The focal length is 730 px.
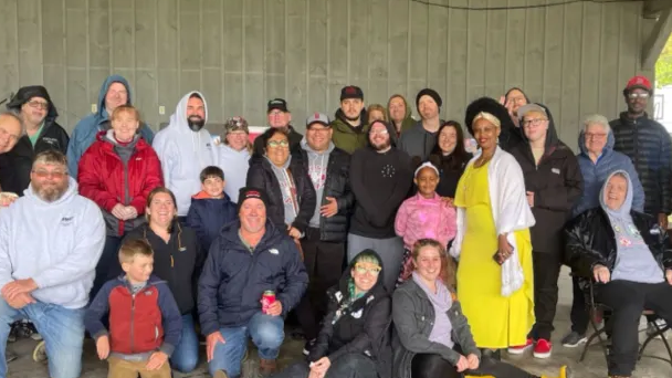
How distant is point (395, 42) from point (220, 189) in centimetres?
625

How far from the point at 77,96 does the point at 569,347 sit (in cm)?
732

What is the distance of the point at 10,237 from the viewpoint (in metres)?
3.89

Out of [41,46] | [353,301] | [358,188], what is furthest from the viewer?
[41,46]

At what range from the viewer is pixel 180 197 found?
185 inches

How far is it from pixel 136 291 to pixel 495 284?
2022mm

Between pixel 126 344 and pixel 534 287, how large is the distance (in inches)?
99.3

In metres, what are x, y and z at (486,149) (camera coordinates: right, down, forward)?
(0.90, -0.23, 4.31)

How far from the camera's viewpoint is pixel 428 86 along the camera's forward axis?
10207mm

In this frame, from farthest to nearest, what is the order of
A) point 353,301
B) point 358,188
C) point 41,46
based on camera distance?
point 41,46 → point 358,188 → point 353,301

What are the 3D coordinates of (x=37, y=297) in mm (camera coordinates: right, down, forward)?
(-1582, 578, 3902)

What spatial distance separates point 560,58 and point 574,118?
0.91m

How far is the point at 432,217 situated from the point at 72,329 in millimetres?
2118

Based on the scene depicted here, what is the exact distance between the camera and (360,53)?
10152 millimetres

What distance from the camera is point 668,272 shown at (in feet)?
13.4

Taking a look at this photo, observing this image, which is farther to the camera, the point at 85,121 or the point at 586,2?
the point at 586,2

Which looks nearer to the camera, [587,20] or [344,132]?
[344,132]

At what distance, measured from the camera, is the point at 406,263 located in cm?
433

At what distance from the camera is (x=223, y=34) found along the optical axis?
9.89 meters

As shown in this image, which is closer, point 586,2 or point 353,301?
point 353,301

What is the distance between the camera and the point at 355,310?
3.81 metres

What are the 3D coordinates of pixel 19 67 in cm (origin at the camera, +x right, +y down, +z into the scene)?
(-406, -155, 958)

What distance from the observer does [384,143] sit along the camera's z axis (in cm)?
466
